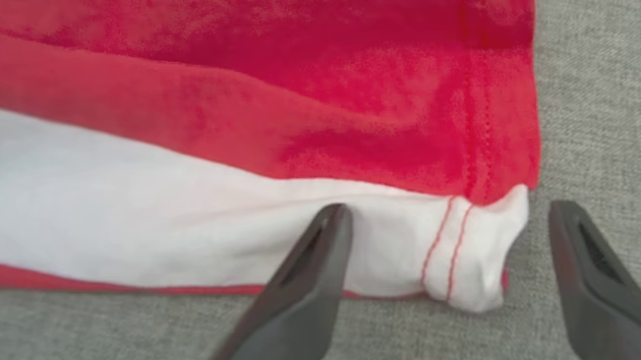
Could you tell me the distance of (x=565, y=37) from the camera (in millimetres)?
133

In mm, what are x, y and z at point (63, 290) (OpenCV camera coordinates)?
(-60, 26, 135)

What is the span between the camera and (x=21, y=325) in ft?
0.44

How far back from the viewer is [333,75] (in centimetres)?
13.0

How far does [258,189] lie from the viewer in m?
0.12

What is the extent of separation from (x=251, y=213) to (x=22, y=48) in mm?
67

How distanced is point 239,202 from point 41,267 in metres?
0.05

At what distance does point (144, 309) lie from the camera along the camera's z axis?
0.13m

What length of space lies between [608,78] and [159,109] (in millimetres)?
115

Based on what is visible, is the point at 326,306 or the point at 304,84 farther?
the point at 304,84

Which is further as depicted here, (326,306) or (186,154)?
(186,154)

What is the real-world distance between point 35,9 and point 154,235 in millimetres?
63

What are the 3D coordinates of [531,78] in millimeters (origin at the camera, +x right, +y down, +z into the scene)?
(54, -26, 123)

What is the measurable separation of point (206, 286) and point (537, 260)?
7.7 centimetres

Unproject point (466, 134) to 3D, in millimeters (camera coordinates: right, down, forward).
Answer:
(35, -11, 119)

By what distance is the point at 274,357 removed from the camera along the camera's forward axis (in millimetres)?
76

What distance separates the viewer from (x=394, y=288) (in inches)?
4.37

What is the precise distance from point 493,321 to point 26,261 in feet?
0.36

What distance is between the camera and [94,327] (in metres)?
0.13

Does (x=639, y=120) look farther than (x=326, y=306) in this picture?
Yes

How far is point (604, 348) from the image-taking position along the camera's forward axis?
72 millimetres
